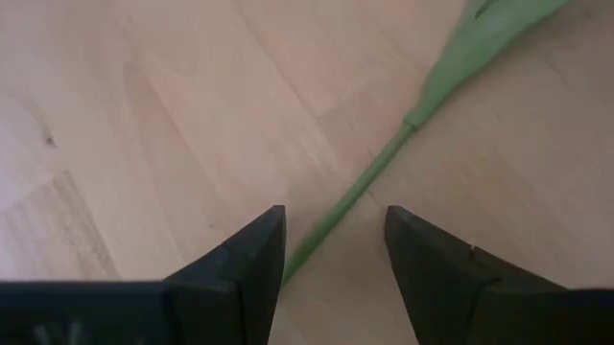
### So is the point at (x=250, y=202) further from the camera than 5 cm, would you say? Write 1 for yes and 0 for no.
1

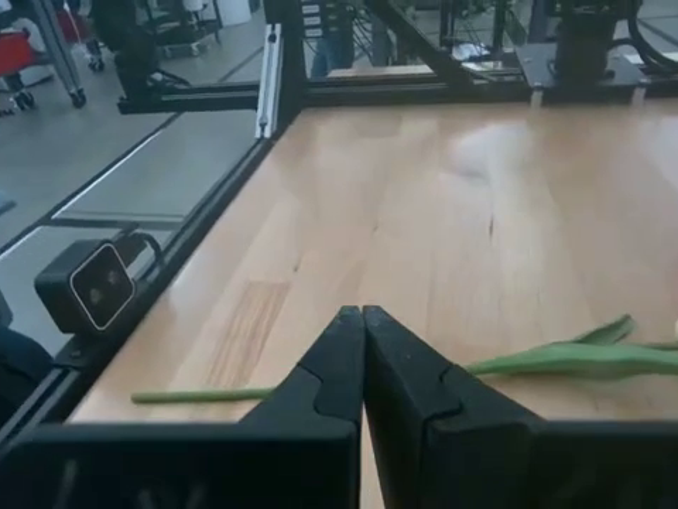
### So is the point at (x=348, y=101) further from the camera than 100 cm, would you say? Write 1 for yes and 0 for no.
0

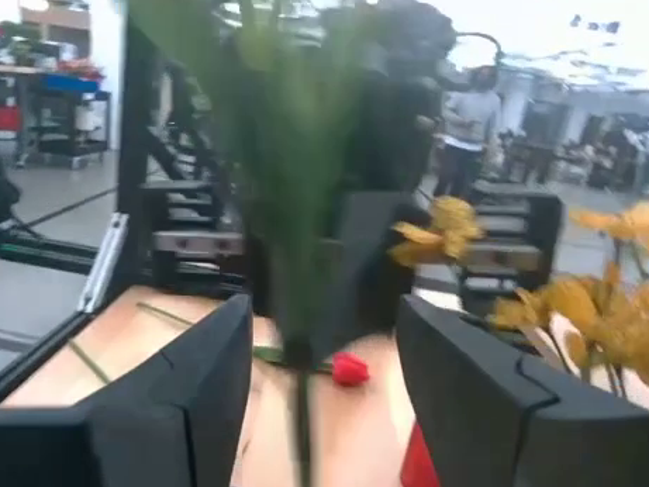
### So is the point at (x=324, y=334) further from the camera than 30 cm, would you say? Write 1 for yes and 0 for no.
0

